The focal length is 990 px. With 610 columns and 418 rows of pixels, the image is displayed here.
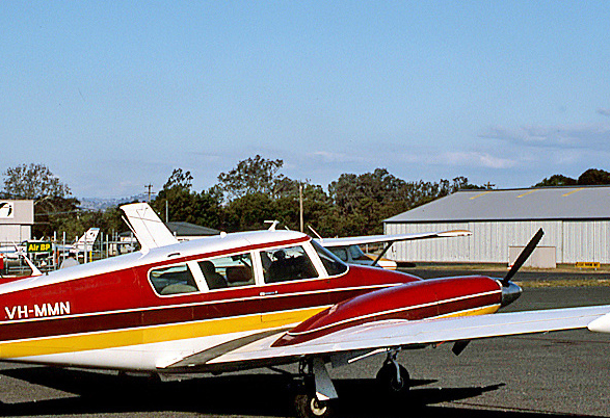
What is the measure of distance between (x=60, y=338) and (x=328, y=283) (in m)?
3.41

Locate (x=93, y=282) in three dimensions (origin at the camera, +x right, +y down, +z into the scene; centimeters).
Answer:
(-244, 84, 1120)

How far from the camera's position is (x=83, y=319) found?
11.0m

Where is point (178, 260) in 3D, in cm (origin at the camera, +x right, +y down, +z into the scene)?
(-151, 61, 1164)

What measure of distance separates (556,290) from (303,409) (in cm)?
3223

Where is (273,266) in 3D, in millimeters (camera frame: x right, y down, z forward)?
(-383, 708, 12097)

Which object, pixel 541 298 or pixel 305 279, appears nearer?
pixel 305 279

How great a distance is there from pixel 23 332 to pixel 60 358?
0.53 metres

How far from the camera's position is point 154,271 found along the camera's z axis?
11498mm

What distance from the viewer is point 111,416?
11.7 meters

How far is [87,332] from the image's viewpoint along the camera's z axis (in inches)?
435

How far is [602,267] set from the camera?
240ft

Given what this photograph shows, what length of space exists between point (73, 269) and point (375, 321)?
3600mm

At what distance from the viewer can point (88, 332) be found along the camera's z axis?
11057 mm

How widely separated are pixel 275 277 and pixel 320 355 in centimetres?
131

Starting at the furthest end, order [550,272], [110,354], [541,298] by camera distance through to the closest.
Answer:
[550,272], [541,298], [110,354]

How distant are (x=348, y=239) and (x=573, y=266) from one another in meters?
53.1

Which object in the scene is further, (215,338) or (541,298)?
(541,298)

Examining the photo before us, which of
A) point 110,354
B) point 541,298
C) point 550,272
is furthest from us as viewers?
point 550,272

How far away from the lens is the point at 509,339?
2182 cm

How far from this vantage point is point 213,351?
11477mm

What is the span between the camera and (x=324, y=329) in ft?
37.2

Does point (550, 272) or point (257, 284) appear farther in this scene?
point (550, 272)
